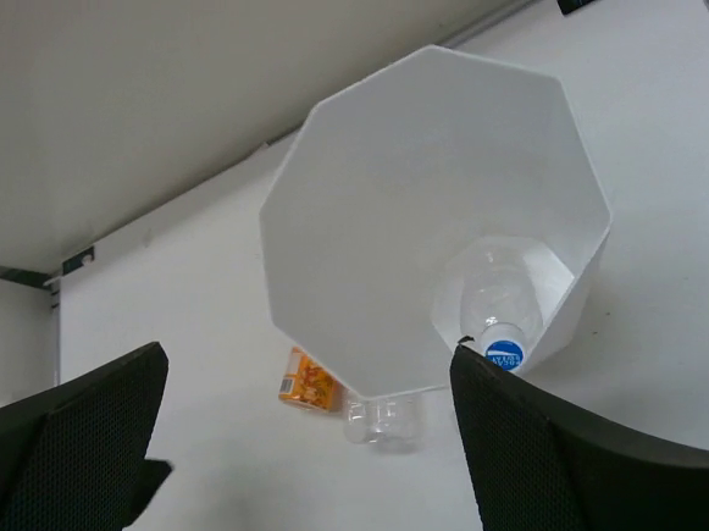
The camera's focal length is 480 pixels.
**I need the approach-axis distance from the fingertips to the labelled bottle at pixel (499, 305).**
245 millimetres

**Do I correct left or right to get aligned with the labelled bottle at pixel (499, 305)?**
right

